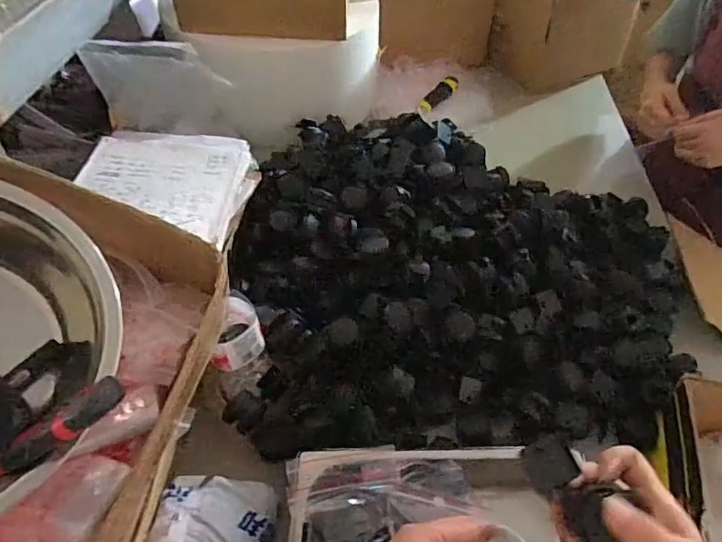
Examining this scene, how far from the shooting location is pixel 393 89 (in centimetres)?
115.6

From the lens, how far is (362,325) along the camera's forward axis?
0.651 m

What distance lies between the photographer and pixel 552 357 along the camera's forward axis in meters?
0.668

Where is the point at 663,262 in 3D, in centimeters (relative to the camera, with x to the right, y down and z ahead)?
(49.6, -1.4, 82.3)

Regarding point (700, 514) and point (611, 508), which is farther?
point (700, 514)

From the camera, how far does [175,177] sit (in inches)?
31.62

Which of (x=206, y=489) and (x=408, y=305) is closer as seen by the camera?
(x=206, y=489)

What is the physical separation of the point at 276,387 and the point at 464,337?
24.6 centimetres

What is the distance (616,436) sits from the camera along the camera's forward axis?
624 mm

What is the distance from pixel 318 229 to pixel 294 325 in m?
0.165

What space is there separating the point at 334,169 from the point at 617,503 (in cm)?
62.9

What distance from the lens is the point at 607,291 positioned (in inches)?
28.84

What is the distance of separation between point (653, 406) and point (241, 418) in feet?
1.687

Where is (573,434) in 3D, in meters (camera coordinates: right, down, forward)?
(0.261, 0.200, 0.622)

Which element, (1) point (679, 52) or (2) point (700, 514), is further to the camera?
(1) point (679, 52)

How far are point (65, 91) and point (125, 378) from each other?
786 millimetres

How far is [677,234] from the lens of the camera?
37.16 inches

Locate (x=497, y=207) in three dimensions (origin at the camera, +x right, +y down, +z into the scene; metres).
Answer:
(0.209, -0.096, 0.785)

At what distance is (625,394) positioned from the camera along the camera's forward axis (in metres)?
0.647

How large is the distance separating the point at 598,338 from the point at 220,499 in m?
0.507

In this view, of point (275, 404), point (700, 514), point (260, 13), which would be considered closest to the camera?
point (700, 514)

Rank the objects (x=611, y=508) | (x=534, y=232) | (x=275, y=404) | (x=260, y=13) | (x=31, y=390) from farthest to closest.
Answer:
(x=260, y=13), (x=534, y=232), (x=275, y=404), (x=31, y=390), (x=611, y=508)

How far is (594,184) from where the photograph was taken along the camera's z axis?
3.296 feet
